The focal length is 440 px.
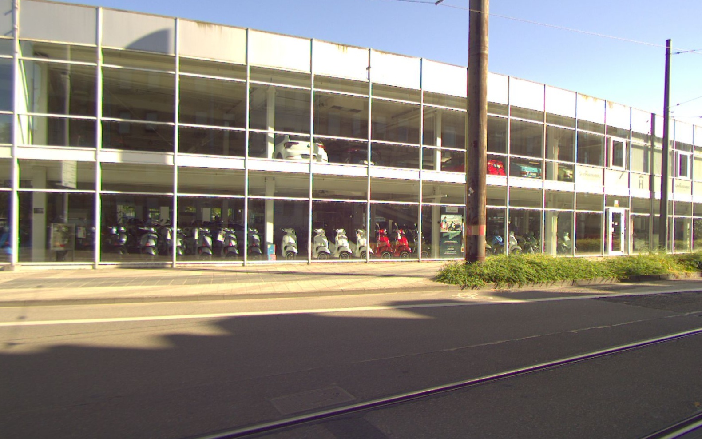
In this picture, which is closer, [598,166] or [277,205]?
[598,166]

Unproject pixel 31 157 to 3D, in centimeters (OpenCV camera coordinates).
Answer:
(-921, -170, 1276)

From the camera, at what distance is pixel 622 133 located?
75.3 feet

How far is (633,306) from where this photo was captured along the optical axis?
7816mm

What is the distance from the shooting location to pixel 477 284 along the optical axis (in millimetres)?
10767

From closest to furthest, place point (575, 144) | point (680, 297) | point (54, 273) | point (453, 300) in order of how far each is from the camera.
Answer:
1. point (453, 300)
2. point (680, 297)
3. point (54, 273)
4. point (575, 144)

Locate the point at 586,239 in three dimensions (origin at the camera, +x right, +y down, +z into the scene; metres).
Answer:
(13.87, 1.15, 25.55)

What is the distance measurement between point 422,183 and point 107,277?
11200 millimetres

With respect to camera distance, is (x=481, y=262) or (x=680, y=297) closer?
(x=680, y=297)

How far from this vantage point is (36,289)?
8.68 m

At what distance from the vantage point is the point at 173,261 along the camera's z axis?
1296 cm

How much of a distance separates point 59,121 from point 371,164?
49.5 feet

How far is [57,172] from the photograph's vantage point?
43.6ft

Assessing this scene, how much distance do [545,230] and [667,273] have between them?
6.55m

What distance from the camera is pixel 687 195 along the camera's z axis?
967 inches

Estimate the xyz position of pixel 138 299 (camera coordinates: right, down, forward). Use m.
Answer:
(-4.05, 1.46, 8.41)

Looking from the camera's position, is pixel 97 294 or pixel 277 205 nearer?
pixel 97 294

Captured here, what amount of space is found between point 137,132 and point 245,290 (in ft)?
61.5

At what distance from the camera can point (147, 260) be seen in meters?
12.8

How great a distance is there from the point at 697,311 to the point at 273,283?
808cm

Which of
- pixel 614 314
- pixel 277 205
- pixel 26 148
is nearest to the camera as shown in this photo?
pixel 614 314

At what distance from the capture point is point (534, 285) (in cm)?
1059

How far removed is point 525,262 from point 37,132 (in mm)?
14421
